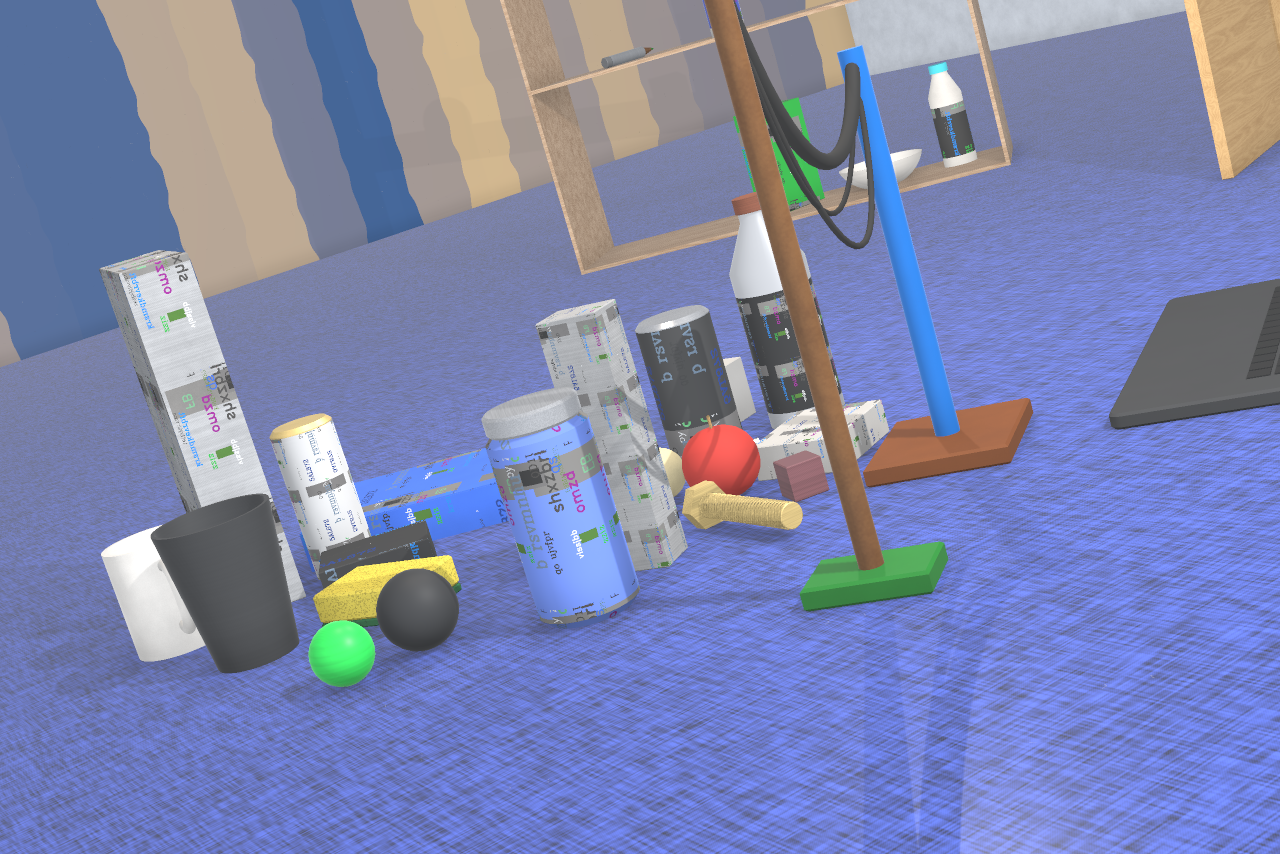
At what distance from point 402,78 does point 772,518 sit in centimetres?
403.0

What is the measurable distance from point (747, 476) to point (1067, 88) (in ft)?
8.282

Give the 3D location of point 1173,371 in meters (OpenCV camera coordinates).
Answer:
(0.397, -0.041, 1.314)

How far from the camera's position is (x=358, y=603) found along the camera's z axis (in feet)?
4.296

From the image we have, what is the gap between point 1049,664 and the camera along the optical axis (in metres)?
0.900

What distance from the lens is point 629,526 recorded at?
1245 mm

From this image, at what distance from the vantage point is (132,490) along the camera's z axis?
217.7cm

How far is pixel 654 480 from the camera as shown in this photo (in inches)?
48.96

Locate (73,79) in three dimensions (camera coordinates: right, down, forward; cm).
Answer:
(-146.7, -90.0, 457.3)

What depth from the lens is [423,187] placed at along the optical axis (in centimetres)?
508.6

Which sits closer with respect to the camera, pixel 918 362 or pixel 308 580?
pixel 918 362

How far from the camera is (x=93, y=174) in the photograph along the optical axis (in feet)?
15.122

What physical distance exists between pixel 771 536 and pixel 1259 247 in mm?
715

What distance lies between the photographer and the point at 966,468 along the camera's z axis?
1.260 m

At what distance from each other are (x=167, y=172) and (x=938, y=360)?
376.9cm

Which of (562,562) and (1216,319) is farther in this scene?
(1216,319)

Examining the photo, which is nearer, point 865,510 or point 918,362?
point 865,510

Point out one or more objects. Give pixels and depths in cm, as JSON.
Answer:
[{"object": "jar", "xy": [560, 508], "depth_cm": 114.7}, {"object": "block", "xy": [801, 476], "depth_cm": 130.6}]
